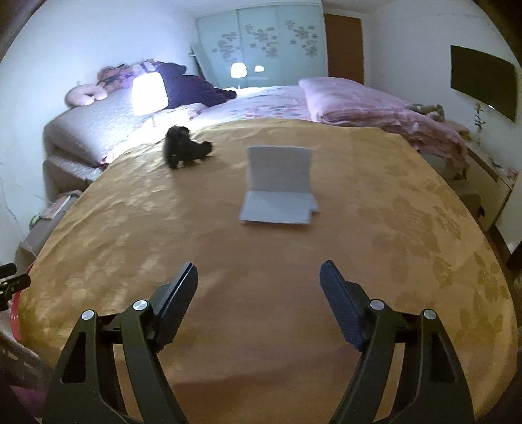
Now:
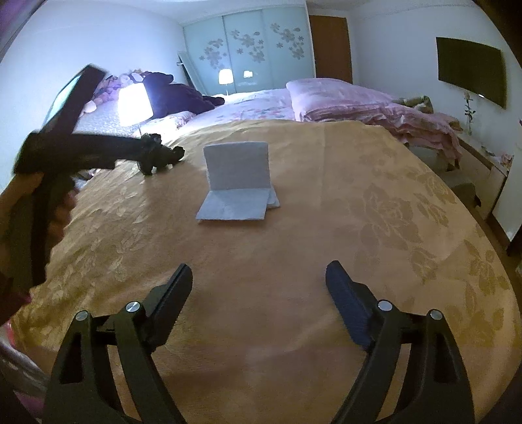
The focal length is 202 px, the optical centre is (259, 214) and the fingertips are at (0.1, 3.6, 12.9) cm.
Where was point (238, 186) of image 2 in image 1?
[280, 189]
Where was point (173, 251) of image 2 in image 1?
[217, 251]
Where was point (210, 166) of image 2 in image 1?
[253, 168]
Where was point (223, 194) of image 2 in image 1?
[264, 196]
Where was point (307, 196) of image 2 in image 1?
[344, 203]
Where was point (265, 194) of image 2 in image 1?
[307, 199]
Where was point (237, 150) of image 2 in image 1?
[282, 154]
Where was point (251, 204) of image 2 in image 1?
[294, 208]
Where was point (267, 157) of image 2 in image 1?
[310, 163]
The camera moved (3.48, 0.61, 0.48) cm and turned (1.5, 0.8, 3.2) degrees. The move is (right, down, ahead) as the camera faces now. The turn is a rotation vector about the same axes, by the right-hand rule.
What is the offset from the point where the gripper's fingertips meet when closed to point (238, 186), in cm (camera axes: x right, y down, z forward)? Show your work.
In image 1: (280, 189)
Lens distortion: small
With the camera's turn undone = (280, 189) rotated by (-1.5, -0.8, -3.2) degrees = (276, 193)
Shift in x = 276 - 238 = 38 px
Pixels from centre = 276 - 259 = 17 px
Depth = (focal length * move right - pixels from centre * move ahead) / shift = (202 * 3.48 - 17 * 0.48) / 38 = (702.96 - 8.16) / 38 = 694.8 / 38 = 18.3 cm
Right of the camera = (x - centre x) * depth / focal length = (238 - 259) * 18.3 / 202 = -1.9 cm
Down from the camera = (y - centre y) * depth / focal length = (186 - 214) * 18.3 / 202 = -2.5 cm
Offset = (right, down, depth) - fingertips = (-1.9, -2.5, 18.3) - (0.1, 3.6, 12.9) = (-2.0, -6.1, 5.4) cm
Between the fingers? no
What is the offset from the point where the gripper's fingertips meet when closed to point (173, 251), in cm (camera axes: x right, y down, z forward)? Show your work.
In image 1: (217, 251)
Lens distortion: too large to triangulate
Estimated depth ≈ 14.4 cm
Right of the camera ≈ -6.7 cm
Down from the camera ≈ 2.9 cm
Offset = (right, down, depth) - fingertips = (-6.7, 2.9, 14.4) - (0.1, 3.6, 12.9) = (-6.8, -0.7, 1.5) cm
Between the fingers? no
